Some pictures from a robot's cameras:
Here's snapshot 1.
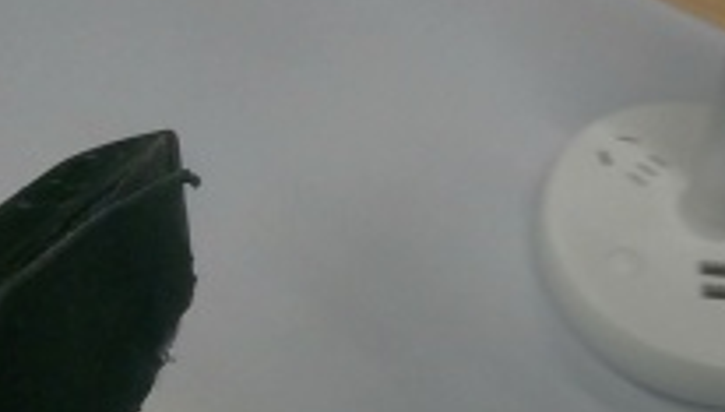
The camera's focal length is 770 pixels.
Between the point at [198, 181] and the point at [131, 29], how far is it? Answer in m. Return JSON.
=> {"result_m": 0.110}
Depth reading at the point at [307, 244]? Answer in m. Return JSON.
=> {"result_m": 0.293}
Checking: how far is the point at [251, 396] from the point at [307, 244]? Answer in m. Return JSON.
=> {"result_m": 0.059}
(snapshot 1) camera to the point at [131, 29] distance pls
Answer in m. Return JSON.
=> {"result_m": 0.379}
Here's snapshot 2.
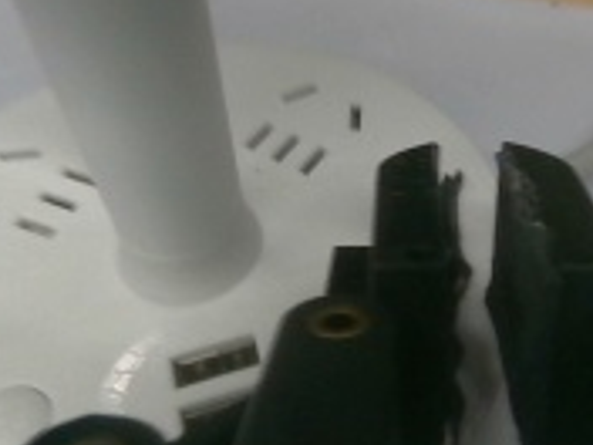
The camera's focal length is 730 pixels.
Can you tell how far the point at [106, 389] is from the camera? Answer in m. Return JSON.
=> {"result_m": 0.116}
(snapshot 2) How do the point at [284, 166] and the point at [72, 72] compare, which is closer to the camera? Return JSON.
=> {"result": "point at [72, 72]"}
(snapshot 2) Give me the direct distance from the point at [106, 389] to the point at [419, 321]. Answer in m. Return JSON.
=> {"result_m": 0.062}
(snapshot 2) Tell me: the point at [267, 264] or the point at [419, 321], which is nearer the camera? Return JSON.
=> {"result": "point at [419, 321]"}
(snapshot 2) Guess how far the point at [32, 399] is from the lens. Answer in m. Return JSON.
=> {"result_m": 0.116}
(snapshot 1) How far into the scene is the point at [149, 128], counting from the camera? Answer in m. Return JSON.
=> {"result_m": 0.337}
